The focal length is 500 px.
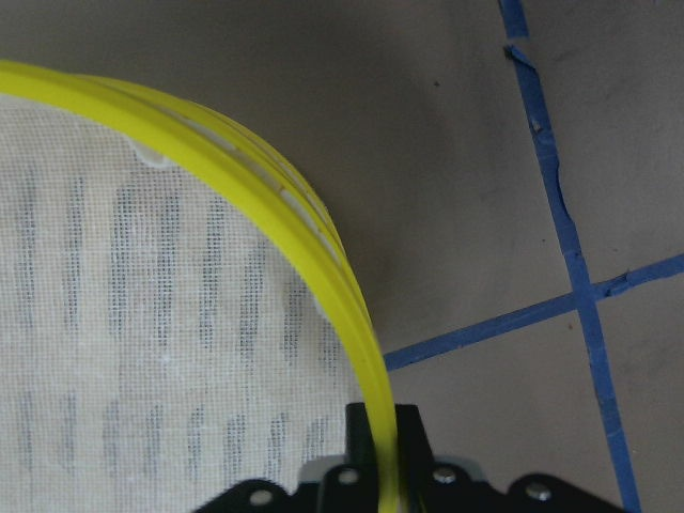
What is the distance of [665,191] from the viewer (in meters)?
0.250

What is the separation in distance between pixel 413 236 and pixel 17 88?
7.06 inches

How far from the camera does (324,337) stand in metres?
0.154

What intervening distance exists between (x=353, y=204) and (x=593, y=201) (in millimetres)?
121

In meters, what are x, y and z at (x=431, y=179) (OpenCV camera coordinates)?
(0.043, -0.038, 0.244)

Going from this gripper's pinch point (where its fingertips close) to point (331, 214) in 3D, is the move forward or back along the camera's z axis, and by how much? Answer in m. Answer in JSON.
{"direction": "forward", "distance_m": 0.085}

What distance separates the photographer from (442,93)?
23.5 cm

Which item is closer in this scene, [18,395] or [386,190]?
[18,395]

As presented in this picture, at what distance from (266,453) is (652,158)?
0.227m

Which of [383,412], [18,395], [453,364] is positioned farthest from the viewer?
[453,364]

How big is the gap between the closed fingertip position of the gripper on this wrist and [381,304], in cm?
10.2

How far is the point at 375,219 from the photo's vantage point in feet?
0.810

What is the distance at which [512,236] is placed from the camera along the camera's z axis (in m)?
0.251

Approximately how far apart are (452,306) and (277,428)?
128 mm

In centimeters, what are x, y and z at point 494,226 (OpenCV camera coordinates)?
(7.5, -1.5, 25.0)

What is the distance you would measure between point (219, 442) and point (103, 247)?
0.236ft

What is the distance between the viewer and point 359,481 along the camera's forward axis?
11.1 centimetres

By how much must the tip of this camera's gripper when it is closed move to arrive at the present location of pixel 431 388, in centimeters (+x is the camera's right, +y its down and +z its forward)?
(3.5, 1.3, 10.7)

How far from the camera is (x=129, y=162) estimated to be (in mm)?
143

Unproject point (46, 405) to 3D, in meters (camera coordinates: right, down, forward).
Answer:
(-0.096, 0.048, 0.159)

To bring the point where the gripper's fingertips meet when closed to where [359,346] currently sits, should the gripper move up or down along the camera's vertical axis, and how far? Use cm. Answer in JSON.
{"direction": "up", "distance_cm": 3.6}

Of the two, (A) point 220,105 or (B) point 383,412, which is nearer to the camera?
(B) point 383,412

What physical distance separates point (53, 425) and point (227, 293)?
0.073m

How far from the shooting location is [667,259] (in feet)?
0.845

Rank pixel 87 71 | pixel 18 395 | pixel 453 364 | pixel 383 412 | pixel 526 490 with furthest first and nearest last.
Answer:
pixel 453 364 → pixel 87 71 → pixel 18 395 → pixel 383 412 → pixel 526 490

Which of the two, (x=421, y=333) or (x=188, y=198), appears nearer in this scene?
(x=188, y=198)

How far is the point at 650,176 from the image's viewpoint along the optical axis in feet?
0.814
